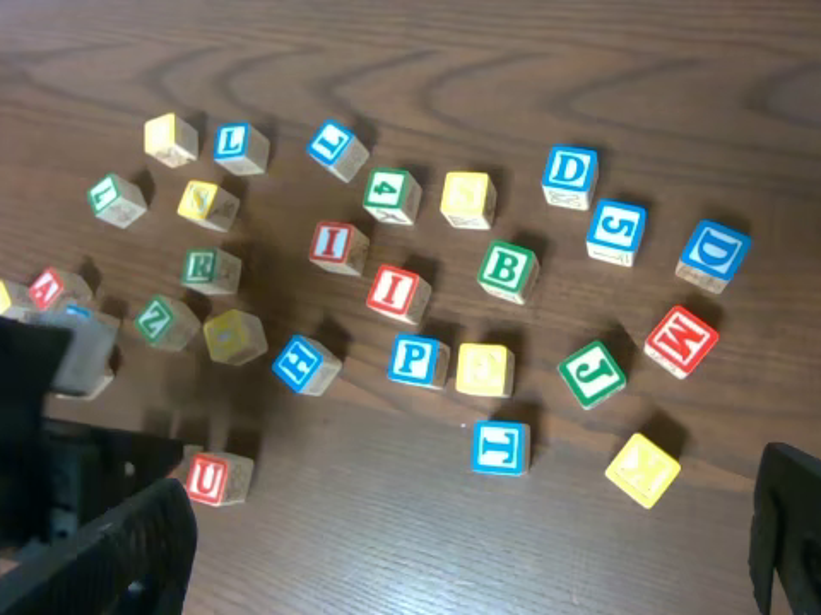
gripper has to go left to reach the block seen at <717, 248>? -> no
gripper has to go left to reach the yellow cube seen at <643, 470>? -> no
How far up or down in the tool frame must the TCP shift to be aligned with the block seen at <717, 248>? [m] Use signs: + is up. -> -0.03
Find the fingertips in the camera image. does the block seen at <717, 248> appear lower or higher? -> higher
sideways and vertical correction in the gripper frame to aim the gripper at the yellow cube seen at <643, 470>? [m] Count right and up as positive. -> 0.10, -0.14
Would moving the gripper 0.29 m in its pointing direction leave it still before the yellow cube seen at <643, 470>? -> no
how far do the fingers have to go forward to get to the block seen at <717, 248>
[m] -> 0.24
